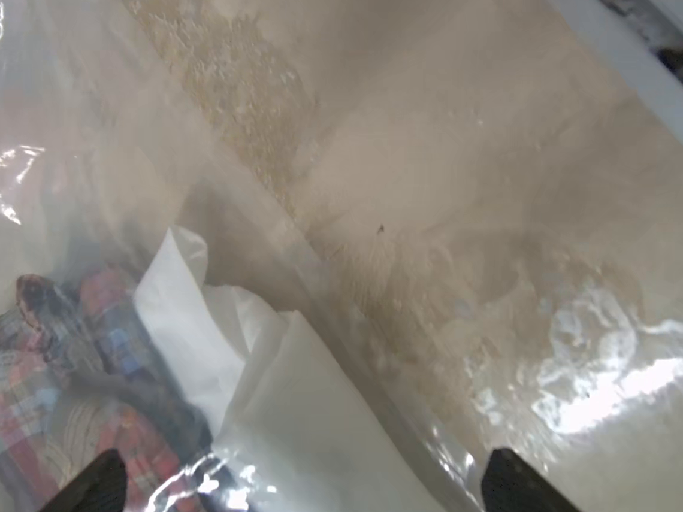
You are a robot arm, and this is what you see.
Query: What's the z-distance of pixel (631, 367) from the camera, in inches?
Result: 5.5 inches.
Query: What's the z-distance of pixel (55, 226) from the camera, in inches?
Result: 9.2 inches.
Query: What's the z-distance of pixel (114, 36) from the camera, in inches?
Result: 7.6 inches.
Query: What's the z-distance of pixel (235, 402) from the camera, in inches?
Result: 5.4 inches.
